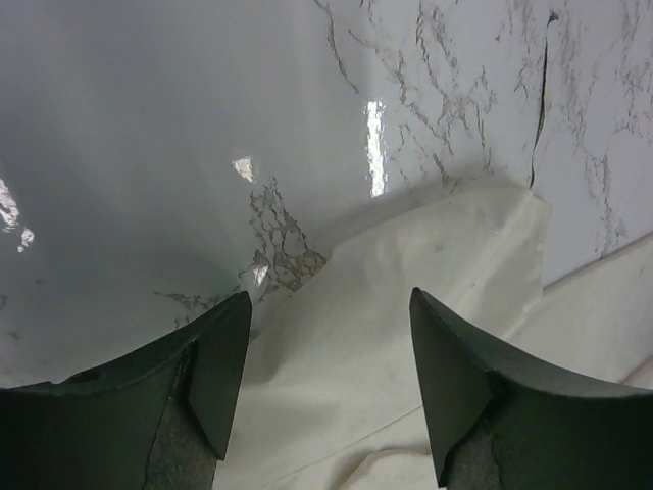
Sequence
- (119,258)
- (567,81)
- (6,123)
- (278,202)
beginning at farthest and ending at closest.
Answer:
(567,81)
(278,202)
(119,258)
(6,123)

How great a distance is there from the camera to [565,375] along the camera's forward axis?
0.236 ft

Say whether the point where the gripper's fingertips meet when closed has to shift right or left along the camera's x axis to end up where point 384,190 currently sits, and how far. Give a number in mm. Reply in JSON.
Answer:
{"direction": "right", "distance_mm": 24}

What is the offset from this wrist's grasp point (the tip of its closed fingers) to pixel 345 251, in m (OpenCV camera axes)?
(0.007, -0.016, 0.019)

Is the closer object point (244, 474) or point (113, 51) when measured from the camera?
point (113, 51)

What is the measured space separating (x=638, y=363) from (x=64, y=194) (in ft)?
1.760

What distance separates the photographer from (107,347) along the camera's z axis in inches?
5.28

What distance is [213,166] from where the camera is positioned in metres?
0.132

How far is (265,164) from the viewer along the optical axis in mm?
140

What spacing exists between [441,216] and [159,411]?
0.478 ft

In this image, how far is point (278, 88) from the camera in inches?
5.25

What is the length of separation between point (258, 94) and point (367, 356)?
0.124 metres

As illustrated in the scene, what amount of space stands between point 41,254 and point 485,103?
0.183m

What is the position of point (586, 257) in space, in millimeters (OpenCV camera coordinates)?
(182, 8, 284)

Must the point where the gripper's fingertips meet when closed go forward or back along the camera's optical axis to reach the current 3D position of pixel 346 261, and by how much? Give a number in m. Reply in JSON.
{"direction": "forward", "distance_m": 0.020}

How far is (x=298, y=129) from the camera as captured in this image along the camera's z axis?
5.59 inches

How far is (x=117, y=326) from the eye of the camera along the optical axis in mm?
133

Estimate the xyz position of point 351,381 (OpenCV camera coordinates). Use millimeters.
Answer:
(10, 67, 199)

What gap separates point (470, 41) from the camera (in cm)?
16.7

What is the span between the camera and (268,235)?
15.0 centimetres

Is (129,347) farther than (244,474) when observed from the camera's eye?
No

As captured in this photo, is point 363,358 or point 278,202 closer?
point 278,202

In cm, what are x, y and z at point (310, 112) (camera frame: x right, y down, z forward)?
(-0.8, -4.8, 14.2)

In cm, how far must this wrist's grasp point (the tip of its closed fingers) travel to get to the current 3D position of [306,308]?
2.1

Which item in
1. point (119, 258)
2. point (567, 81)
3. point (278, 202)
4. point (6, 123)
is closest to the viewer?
point (6, 123)

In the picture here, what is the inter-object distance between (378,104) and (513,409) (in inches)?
4.86

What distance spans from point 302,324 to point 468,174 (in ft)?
0.352
